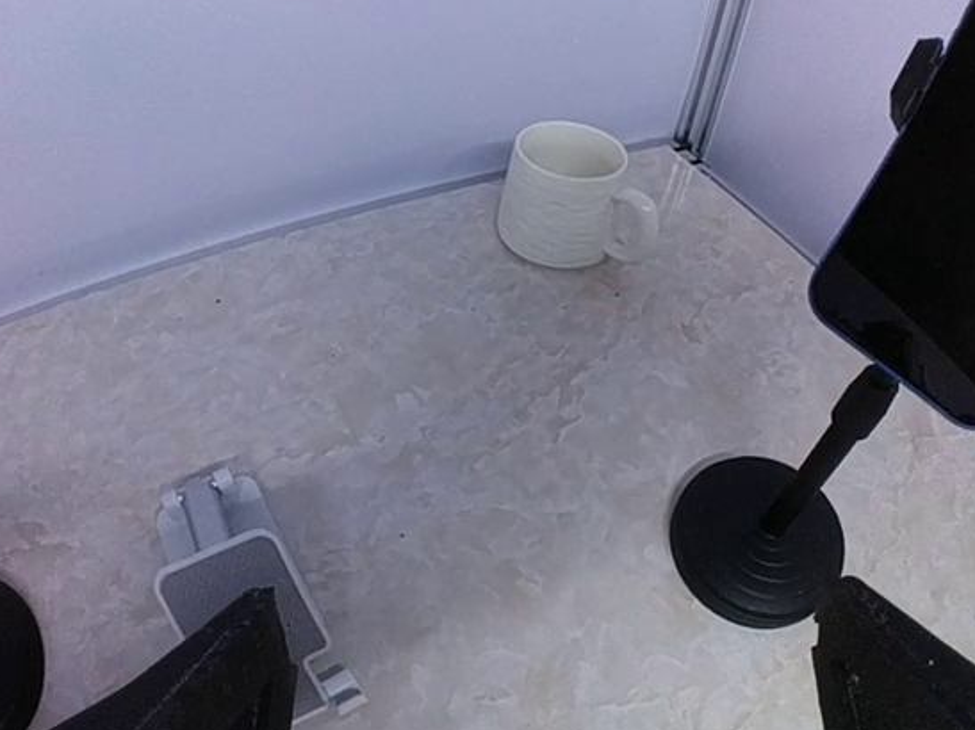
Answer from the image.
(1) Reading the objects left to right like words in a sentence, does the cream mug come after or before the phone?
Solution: Before
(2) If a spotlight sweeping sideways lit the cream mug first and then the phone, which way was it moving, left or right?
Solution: Right
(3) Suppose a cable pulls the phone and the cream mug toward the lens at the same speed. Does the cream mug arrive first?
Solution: No
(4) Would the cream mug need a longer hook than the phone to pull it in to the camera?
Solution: Yes
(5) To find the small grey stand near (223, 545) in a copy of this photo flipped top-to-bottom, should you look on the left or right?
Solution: Left
